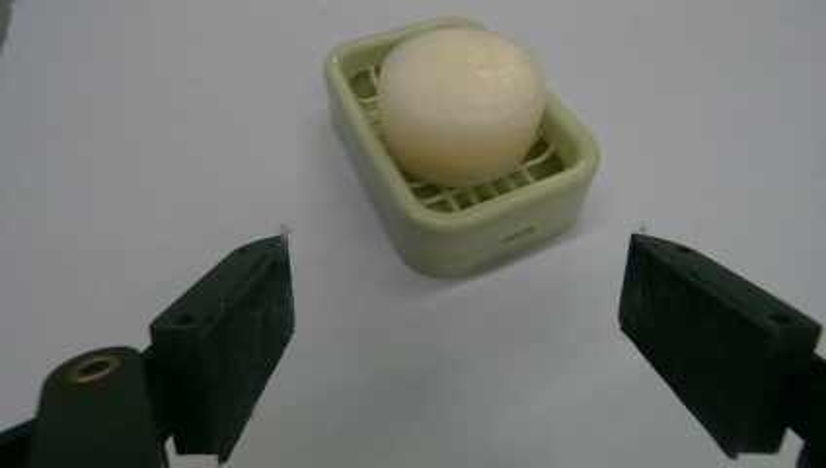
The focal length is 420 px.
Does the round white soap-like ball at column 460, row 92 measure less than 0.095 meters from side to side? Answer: Yep.
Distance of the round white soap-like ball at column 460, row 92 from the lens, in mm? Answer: 153 millimeters.
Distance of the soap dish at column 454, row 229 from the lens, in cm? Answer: 14.7 centimeters.
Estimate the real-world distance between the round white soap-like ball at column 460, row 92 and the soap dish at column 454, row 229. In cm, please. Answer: 5.0 centimeters.
